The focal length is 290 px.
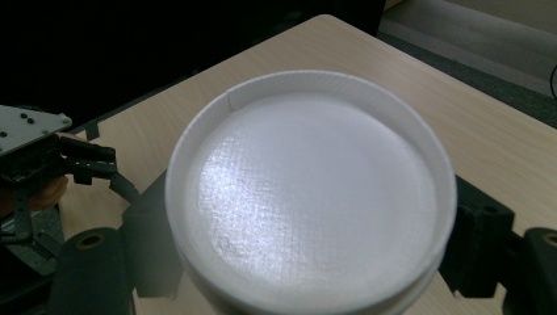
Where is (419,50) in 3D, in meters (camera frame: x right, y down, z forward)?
(0.831, -0.625, 1.663)

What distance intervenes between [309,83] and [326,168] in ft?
0.098

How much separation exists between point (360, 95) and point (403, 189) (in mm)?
32

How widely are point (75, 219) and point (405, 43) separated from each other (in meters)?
1.862

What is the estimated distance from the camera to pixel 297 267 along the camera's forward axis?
0.063 m

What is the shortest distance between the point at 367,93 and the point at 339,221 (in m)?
0.040

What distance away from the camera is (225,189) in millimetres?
76

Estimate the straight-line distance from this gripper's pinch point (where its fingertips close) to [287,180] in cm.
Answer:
3.7

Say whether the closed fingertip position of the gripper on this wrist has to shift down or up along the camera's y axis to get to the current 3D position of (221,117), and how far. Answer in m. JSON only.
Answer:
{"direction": "up", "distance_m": 0.019}

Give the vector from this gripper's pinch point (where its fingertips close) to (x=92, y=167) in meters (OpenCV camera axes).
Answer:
(-0.203, 0.004, 0.185)

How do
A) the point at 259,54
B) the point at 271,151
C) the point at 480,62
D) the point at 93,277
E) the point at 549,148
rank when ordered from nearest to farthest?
1. the point at 93,277
2. the point at 271,151
3. the point at 549,148
4. the point at 259,54
5. the point at 480,62

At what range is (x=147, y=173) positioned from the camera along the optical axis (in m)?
0.415

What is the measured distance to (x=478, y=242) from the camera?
68mm

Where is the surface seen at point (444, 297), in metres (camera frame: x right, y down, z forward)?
(0.161, 0.136, 0.274)

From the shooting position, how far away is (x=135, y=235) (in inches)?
2.66

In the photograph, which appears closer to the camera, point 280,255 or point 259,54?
point 280,255

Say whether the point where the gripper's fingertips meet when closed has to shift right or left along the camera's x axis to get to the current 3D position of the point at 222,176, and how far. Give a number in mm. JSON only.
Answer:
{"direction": "left", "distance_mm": 24}

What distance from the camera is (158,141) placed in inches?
17.84

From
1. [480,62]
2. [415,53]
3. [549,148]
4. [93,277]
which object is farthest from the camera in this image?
[415,53]

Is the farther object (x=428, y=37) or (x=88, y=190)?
(x=428, y=37)

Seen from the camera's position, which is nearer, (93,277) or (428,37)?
(93,277)

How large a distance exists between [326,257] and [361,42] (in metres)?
0.560

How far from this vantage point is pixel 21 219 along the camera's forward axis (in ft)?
0.811

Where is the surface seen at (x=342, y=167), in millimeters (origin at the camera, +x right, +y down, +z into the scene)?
(18, 3, 78)

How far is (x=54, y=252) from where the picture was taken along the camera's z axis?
249 mm

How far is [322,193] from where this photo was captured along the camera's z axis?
0.242ft

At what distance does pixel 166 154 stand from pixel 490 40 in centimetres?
190.5
